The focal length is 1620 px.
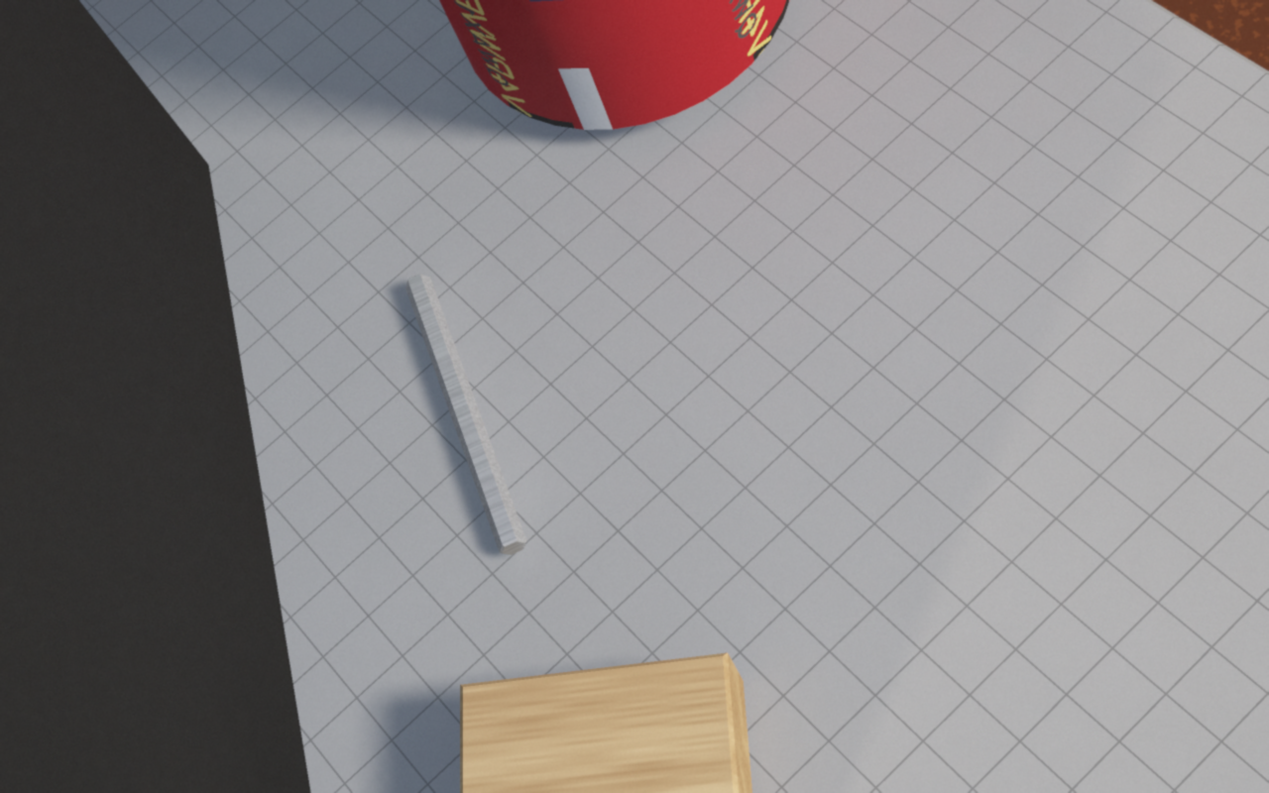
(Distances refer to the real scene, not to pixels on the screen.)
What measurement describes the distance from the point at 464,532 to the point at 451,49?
11.2 cm

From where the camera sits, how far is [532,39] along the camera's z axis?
0.295 m

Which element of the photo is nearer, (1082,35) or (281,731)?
(281,731)

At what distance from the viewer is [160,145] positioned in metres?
0.316

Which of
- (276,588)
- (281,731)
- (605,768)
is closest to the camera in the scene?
(605,768)

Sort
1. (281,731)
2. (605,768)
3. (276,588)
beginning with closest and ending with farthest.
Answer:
(605,768) < (281,731) < (276,588)

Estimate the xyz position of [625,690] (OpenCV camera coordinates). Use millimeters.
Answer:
(-1, 46, 253)

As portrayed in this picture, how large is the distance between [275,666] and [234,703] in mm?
24

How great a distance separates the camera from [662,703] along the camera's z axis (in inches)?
9.89

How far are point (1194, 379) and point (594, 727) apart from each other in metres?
0.116

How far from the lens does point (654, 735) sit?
0.249 m

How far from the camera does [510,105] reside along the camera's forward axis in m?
0.324

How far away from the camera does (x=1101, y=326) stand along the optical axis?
11.07 inches

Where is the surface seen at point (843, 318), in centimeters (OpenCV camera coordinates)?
(3.8, -1.4, 29.3)

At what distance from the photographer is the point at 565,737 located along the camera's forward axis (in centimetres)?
25.2

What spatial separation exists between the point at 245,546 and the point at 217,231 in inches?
3.13

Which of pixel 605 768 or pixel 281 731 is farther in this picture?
pixel 281 731

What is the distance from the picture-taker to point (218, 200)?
339mm

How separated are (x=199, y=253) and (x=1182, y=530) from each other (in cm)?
18.9

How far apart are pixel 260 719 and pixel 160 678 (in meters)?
0.035

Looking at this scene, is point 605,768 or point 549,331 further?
point 549,331

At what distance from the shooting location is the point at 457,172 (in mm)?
328

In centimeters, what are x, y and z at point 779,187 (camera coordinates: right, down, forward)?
(2.8, -4.0, 30.9)
